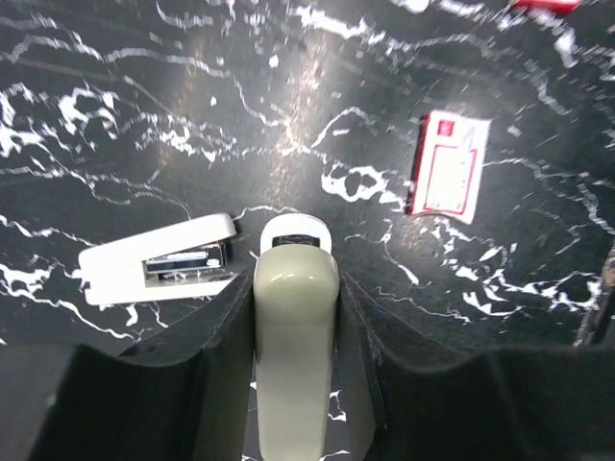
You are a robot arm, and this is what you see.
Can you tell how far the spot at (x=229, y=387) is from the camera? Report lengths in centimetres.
It's about 9.0cm away.
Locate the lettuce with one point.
I don't see the lettuce anywhere in the frame.
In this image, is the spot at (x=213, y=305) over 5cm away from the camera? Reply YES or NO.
YES.
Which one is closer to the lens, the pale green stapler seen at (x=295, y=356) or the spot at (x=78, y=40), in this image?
The pale green stapler seen at (x=295, y=356) is nearer the lens.
